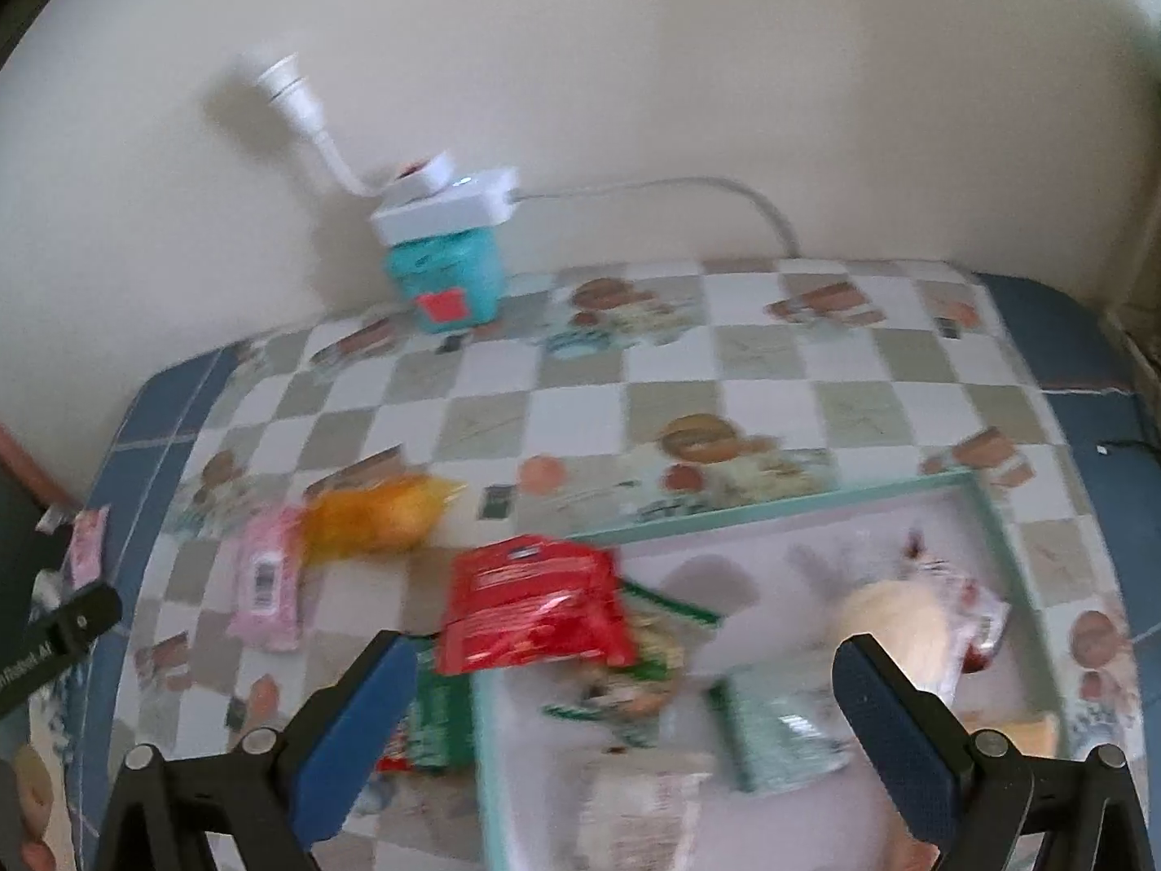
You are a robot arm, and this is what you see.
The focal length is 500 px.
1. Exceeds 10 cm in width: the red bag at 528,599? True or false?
false
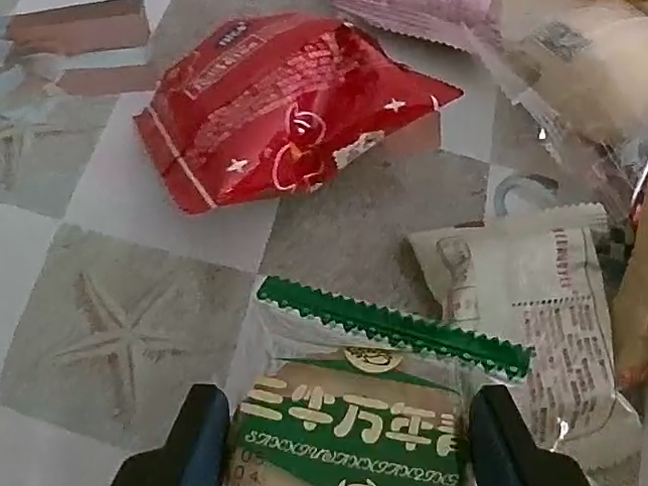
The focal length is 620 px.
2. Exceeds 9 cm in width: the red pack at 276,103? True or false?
false
